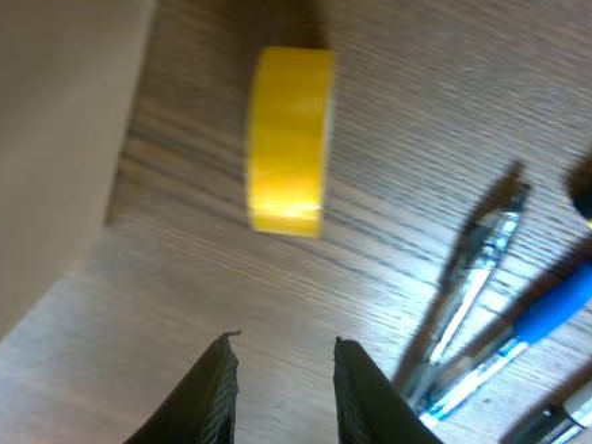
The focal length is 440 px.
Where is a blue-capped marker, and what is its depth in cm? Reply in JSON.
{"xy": [557, 306], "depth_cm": 16.9}
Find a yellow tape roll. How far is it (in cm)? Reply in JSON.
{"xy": [293, 87], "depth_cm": 11.3}
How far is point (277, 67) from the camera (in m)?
0.12
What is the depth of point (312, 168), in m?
0.11
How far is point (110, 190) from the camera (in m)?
0.18
